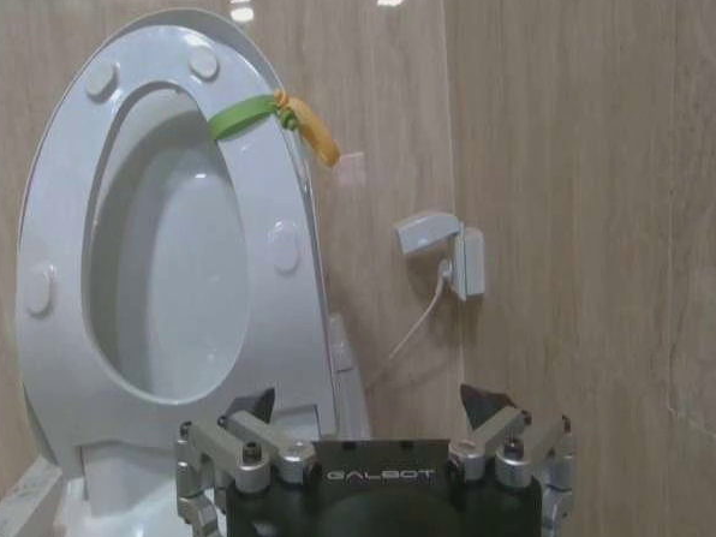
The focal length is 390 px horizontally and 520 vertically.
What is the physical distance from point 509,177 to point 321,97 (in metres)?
0.401

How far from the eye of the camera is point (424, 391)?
84.0cm

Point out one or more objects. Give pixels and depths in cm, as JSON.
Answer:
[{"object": "lid", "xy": [171, 285], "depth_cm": 53.9}]

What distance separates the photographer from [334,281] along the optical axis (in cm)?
83.7

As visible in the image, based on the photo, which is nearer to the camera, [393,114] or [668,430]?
[668,430]

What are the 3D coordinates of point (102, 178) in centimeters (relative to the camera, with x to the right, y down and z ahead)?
(-32.0, -8.5, 48.0)

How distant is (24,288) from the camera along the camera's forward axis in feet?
1.467

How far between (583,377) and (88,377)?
629 millimetres

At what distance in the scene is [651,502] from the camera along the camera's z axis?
414 mm

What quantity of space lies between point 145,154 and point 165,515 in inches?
14.03

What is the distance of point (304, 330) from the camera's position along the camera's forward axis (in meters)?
0.464

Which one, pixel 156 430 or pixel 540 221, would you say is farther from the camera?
pixel 540 221

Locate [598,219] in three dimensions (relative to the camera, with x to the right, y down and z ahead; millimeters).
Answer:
(287, -44, 464)

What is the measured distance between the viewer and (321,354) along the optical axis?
47.0cm

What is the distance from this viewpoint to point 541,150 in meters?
0.578

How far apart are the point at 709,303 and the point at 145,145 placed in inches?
24.92

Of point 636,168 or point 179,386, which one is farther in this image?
point 179,386

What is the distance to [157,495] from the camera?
499 mm
